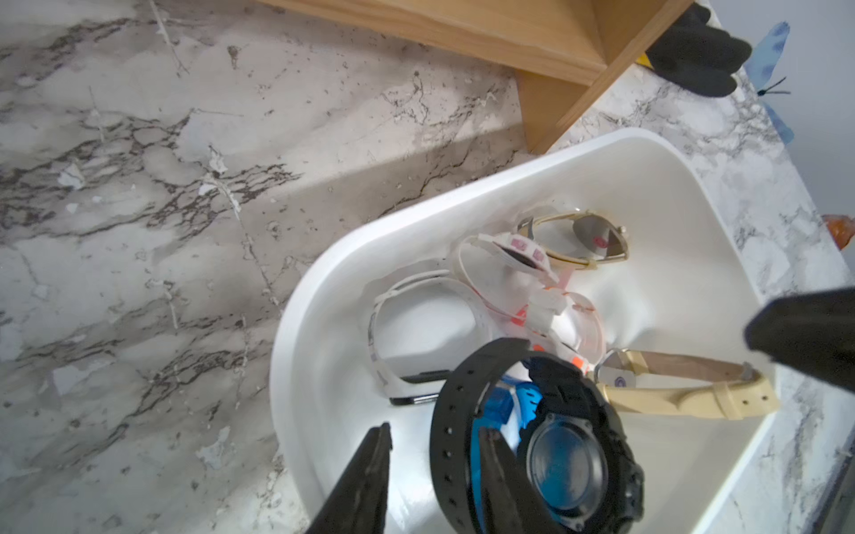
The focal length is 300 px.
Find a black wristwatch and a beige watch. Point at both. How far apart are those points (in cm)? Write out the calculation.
Black wristwatch: pixel (577, 429), depth ≈ 12.3 cm
Beige watch: pixel (740, 395), depth ≈ 13.6 cm
Offset across the image ≈ 8.1 cm
Depth offset = 13.6 - 12.3 = 1.3 cm
Total distance = √(offset across the image² + depth offset²) = √(8.1² + 1.3²) = 8.2 cm
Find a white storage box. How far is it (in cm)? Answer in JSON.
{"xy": [678, 301], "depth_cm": 20.8}
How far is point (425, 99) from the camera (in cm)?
20.4
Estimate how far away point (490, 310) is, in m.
0.17
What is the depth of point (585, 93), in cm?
17.2
